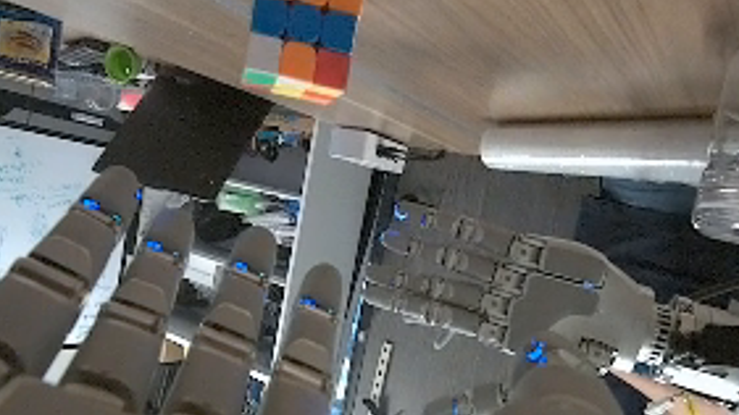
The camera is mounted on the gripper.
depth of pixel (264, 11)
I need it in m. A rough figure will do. About 0.30 m.
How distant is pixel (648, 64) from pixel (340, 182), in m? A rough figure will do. About 1.70 m.
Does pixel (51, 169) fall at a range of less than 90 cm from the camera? No.
